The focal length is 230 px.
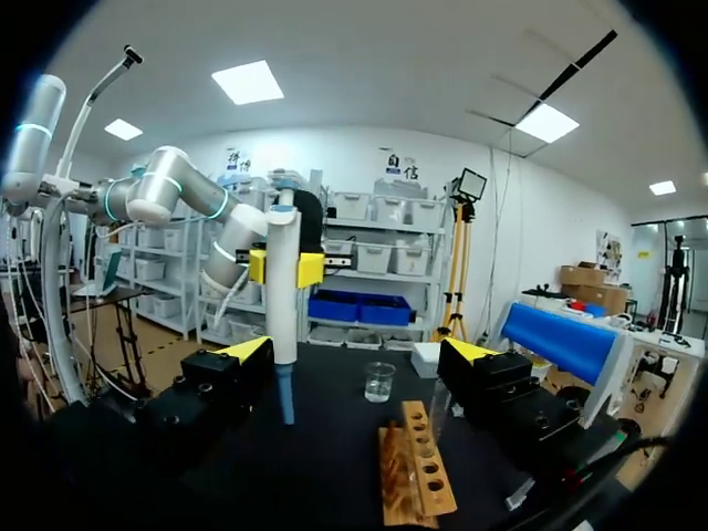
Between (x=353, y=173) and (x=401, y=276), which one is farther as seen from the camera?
(x=353, y=173)

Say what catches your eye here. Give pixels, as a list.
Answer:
- clear beaker [379,382]

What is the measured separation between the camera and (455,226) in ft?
6.611

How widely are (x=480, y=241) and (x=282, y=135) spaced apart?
267.9 centimetres

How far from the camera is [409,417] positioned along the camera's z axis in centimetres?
30.1

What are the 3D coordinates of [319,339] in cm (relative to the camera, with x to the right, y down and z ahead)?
(-36.3, 73.9, 204.3)

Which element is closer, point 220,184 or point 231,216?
point 231,216

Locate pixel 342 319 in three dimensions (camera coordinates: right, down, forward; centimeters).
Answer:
(-13.4, 49.8, 188.4)

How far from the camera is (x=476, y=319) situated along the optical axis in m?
2.416

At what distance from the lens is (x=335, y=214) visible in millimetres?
2140

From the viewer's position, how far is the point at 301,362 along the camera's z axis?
2.089 ft

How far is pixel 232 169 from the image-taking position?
8.132ft

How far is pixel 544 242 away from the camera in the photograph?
2.410m

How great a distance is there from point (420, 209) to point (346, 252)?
72.8cm

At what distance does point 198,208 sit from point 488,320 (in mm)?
2860

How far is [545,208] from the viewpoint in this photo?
2406mm

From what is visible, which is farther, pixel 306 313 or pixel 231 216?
pixel 306 313

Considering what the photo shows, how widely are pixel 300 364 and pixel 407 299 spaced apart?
1938 mm
